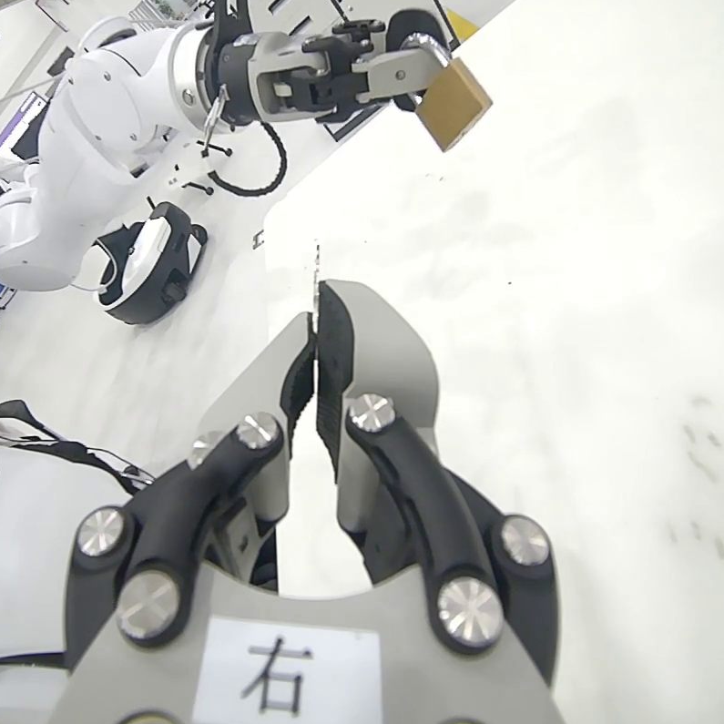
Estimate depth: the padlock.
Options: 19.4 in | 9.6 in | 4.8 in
9.6 in
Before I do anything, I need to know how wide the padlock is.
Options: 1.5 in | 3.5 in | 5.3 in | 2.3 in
1.5 in
